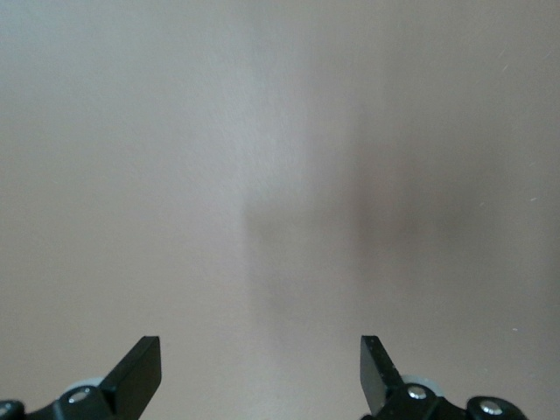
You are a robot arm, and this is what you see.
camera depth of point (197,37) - 0.248 m.
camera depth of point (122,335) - 0.298 m.
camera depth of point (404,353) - 0.273 m.
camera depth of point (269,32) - 0.242 m.
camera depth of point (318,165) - 0.254 m.
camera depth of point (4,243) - 0.295 m.
